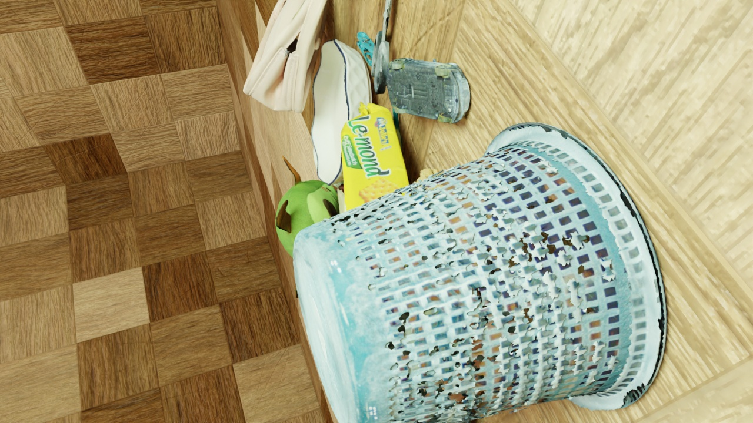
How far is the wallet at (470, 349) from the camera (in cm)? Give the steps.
Opposite edges: (470, 284), (470, 407)
True size ≈ 12.9 cm
Apparent size = 407 - 284 = 123 px
Focal length ≈ 540 px
Depth = focal length * true size / apparent size = 540 * 12.9 / 123 = 56.6 cm
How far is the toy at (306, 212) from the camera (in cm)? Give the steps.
Opposite edges: (283, 157), (292, 255)
True size ≈ 15.7 cm
Apparent size = sqrt((292 - 283)^2 + (255 - 157)^2) = 98 px
Depth = focal length * true size / apparent size = 540 * 15.7 / 98 = 86.5 cm
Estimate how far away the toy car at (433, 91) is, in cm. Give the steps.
Opposite edges: (386, 88), (469, 89)
True size ≈ 8.1 cm
Apparent size = sqrt((469 - 386)^2 + (89 - 88)^2) = 83 px
Depth = focal length * true size / apparent size = 540 * 8.1 / 83 = 52.7 cm
